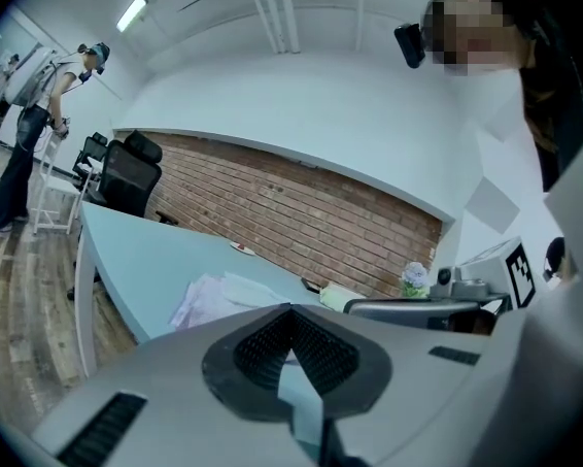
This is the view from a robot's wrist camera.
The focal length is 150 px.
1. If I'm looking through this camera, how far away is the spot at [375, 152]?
78.2 cm.
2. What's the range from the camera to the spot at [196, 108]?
114.5 cm.
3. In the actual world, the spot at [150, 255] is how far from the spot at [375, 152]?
109.0 cm.
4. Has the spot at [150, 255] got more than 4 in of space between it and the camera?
Yep.
